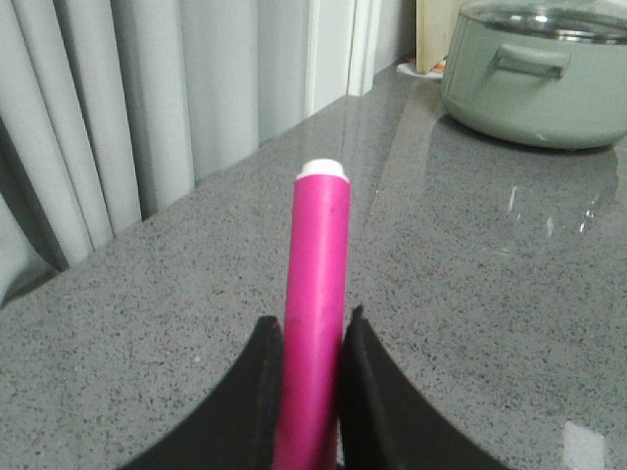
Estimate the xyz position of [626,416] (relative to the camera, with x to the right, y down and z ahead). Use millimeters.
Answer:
(172, 110, 267)

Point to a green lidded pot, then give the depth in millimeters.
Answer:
(535, 83), 513 millimeters

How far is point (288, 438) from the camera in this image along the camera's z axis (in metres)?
0.101

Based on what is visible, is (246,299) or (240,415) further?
(246,299)

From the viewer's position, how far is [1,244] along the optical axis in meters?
0.343

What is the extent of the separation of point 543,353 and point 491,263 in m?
0.090

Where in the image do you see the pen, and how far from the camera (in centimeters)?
(315, 323), 10.8 centimeters

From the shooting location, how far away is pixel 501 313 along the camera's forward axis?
0.332 metres

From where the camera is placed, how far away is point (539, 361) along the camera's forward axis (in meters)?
0.298

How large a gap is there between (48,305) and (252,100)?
0.956 feet

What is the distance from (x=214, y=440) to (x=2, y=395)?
0.250 meters

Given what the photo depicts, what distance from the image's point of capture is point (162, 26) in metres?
0.390

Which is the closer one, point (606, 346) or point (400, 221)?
point (606, 346)

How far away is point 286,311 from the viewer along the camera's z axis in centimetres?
11.3

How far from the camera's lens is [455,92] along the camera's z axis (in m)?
0.594

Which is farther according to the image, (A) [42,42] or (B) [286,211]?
(B) [286,211]

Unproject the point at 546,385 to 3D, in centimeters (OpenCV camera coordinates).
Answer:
(13.5, 9.8, 28.3)

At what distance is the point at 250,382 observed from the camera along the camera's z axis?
0.083 m

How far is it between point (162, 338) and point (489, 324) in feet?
0.690
